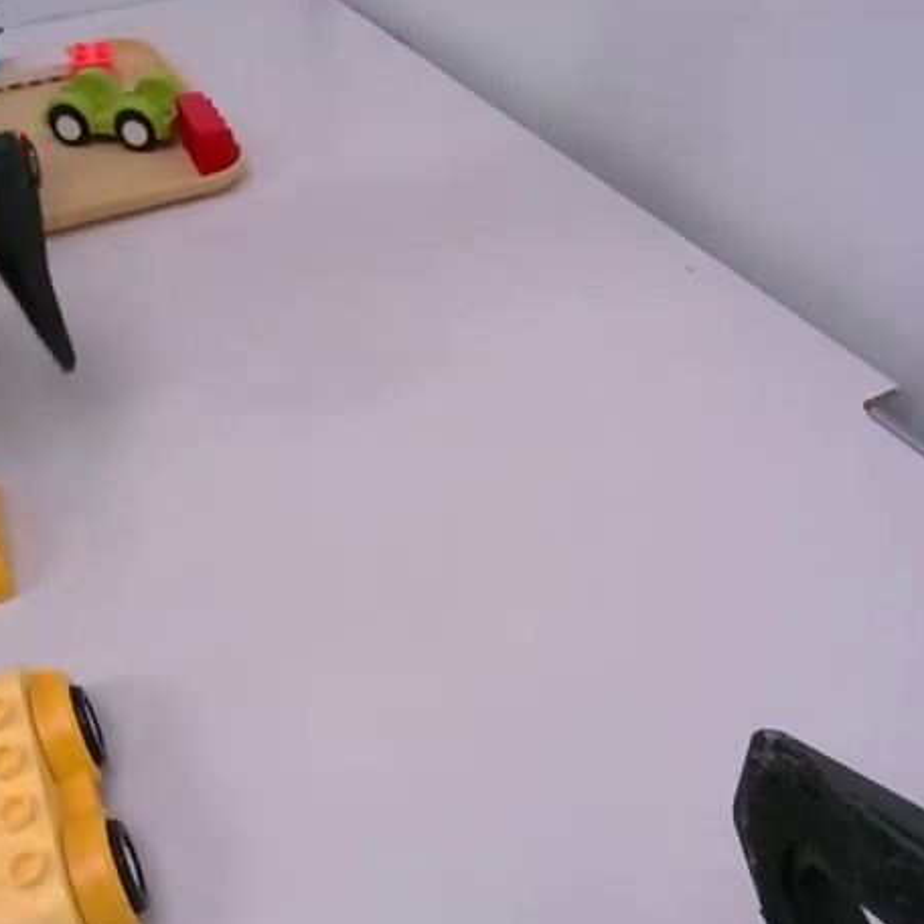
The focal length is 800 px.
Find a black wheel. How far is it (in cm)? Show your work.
Pixel: (122, 845)
Edges: (112, 818), (143, 911)
Size in the image = sqrt((143 - 112)^2 + (911 - 818)^2) = 98 px
Real size: about 2.6 cm
Distance from the camera = focal length * real size / size in the image = 800 * 2.6 / 98 = 21.2 cm
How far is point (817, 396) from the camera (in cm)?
37.7
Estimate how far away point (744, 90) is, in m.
0.430
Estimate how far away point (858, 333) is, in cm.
41.8
